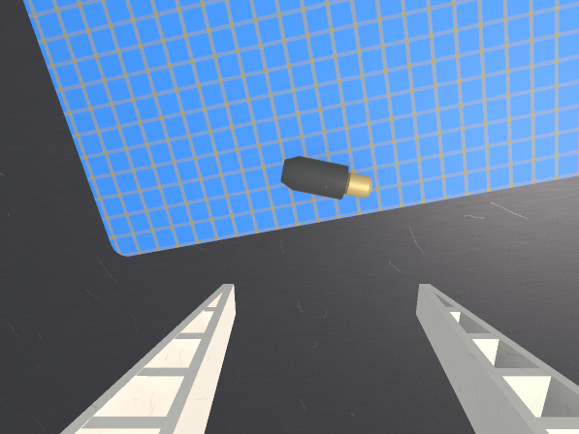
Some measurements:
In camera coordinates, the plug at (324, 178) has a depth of 17.9 centimeters.
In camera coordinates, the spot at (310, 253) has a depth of 21.1 centimeters.
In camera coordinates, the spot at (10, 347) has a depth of 23.9 centimeters.
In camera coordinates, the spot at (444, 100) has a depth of 18.4 centimeters.
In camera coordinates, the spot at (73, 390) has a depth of 24.7 centimeters.
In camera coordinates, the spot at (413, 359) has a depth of 22.9 centimeters.
